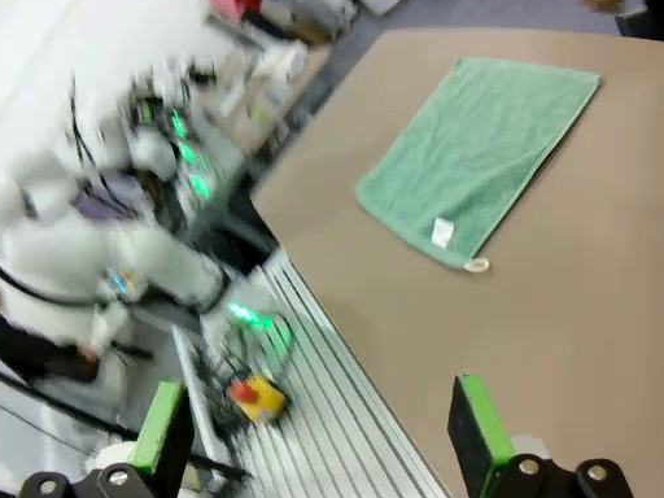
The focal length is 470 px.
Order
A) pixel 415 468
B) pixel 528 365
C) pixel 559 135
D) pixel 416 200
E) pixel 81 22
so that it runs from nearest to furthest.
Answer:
pixel 528 365 < pixel 559 135 < pixel 415 468 < pixel 416 200 < pixel 81 22

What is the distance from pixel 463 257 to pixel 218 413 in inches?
27.75

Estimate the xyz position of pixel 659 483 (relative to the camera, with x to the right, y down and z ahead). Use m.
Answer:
(0.269, 0.186, 0.280)

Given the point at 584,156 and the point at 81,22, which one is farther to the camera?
the point at 81,22

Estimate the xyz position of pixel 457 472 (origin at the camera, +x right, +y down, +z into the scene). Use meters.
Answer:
(0.129, 0.224, 0.426)

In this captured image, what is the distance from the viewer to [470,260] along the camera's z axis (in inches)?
22.30

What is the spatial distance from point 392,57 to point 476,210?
611mm

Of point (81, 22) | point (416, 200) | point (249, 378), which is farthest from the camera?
point (81, 22)

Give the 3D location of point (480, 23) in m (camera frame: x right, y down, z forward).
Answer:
(0.949, -1.416, 2.638)

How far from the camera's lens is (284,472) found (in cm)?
78.7

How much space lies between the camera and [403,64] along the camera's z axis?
0.99 metres

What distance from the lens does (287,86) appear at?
6.955 ft

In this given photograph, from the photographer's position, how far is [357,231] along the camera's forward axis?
0.78 metres

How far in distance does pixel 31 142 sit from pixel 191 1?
93.11 inches

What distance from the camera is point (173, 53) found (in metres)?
4.72

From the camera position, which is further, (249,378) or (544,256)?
(249,378)

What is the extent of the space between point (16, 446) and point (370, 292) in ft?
3.94

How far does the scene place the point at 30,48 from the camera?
12.889 ft

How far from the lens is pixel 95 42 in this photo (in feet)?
13.97

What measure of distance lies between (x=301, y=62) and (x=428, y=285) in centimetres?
183.3

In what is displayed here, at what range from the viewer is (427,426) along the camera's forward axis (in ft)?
1.59

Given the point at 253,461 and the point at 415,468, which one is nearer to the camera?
the point at 415,468

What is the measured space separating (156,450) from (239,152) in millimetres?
2137
